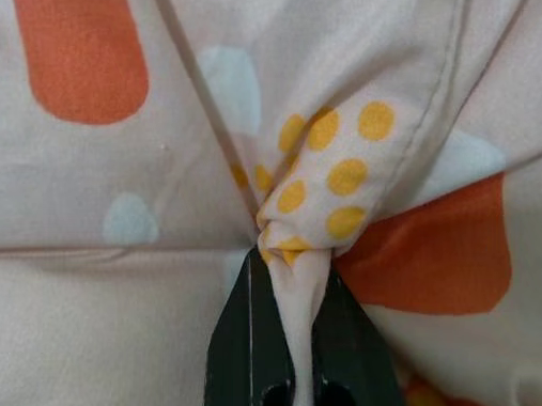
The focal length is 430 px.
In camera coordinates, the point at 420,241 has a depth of 89 mm.
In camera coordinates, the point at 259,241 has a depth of 81 mm.
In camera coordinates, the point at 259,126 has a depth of 79 mm.
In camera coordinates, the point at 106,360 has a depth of 81 mm.
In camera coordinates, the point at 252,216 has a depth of 88 mm.
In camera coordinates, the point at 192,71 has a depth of 75 mm.
